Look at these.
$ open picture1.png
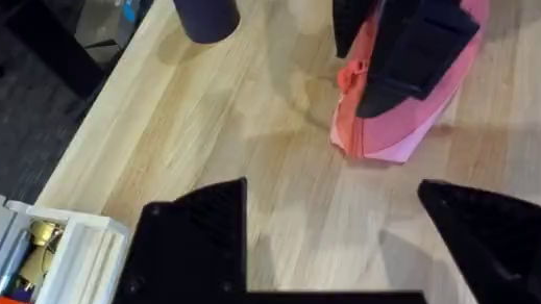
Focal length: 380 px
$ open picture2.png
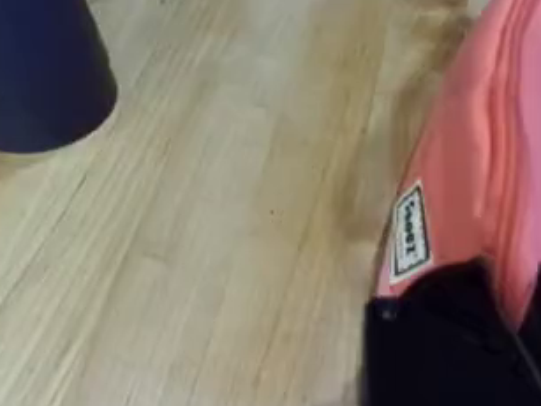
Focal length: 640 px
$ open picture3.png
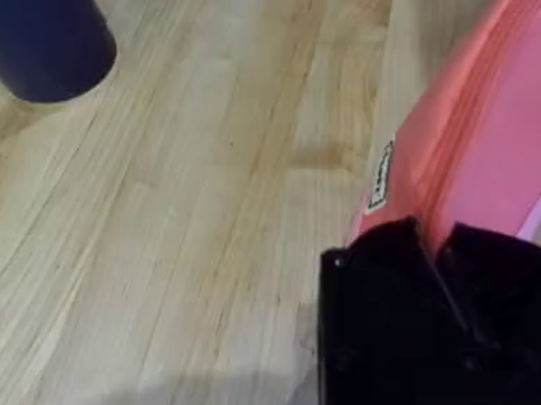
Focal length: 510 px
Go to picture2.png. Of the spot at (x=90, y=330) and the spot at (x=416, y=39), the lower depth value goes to the spot at (x=90, y=330).
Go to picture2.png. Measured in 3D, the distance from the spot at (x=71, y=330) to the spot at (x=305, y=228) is 10.5 centimeters.
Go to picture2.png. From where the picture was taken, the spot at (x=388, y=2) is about 39.0 centimeters away.
